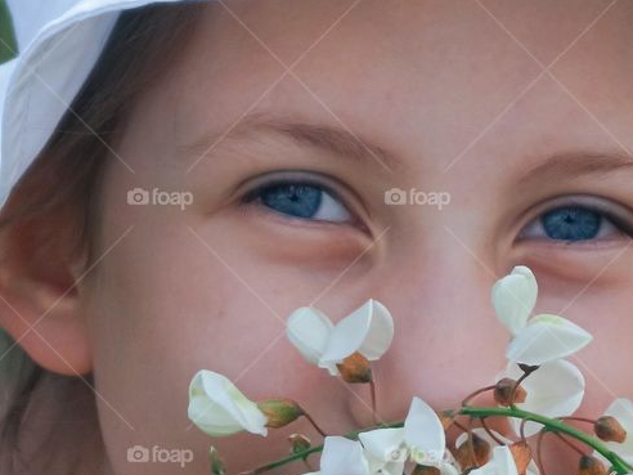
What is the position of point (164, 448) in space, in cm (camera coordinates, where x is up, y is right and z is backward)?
(-23, -16, -168)

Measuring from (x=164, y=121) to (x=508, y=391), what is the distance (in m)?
0.54

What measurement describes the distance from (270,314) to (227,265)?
8 centimetres

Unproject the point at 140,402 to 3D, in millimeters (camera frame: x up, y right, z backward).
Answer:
(-177, -189, -1682)

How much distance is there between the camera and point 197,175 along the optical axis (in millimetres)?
1612

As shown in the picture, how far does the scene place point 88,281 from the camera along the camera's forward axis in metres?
1.80

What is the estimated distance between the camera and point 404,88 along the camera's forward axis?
5.00ft

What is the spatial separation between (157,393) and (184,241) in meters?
0.17

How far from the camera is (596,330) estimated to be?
161cm

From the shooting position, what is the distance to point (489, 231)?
152 centimetres

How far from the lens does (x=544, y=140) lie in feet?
5.06

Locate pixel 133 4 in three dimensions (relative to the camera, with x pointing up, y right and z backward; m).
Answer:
(0.21, -0.17, -1.44)

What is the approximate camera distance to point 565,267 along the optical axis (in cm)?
161

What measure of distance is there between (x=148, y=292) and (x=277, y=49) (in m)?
0.30

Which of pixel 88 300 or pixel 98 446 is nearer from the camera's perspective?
pixel 88 300

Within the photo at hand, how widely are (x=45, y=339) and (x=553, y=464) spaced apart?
0.65m

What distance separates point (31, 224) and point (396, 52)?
56 cm

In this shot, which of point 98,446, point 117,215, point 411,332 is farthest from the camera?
point 98,446

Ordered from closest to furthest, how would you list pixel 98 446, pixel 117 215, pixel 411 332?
pixel 411 332 → pixel 117 215 → pixel 98 446

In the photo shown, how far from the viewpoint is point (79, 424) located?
7.02ft

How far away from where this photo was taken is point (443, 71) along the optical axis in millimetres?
1529
